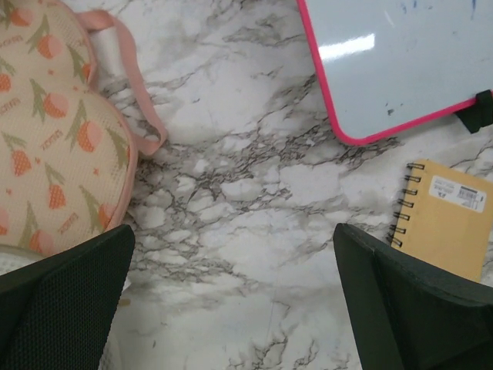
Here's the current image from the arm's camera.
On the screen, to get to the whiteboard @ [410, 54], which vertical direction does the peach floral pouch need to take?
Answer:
Up.
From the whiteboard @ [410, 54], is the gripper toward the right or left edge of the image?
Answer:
Left.
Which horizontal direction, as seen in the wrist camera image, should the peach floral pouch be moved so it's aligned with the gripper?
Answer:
Right.
